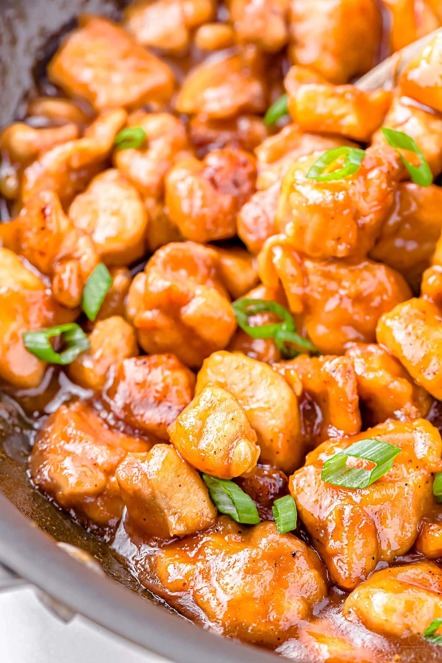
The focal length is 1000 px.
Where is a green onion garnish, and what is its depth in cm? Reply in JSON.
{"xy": [272, 329], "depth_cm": 27.1}
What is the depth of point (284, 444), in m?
0.248
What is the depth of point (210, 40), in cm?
31.7
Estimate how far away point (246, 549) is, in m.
0.233
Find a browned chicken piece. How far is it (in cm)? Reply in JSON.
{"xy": [241, 580], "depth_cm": 22.7}
